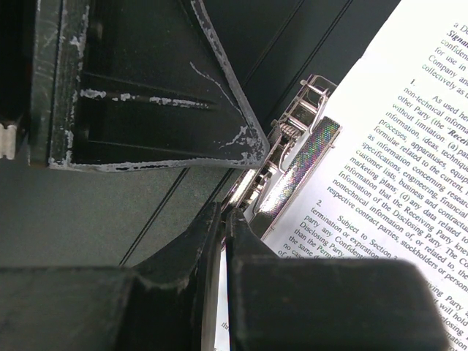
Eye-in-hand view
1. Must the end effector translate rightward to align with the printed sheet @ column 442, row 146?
Yes.
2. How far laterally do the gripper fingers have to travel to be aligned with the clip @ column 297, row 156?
1.4 in right.
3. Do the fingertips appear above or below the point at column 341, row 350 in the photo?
Above.
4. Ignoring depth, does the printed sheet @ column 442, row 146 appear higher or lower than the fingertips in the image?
Higher.
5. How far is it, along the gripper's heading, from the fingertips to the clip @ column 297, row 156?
Approximately 0.9 in.
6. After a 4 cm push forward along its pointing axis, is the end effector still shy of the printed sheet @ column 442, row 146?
No.
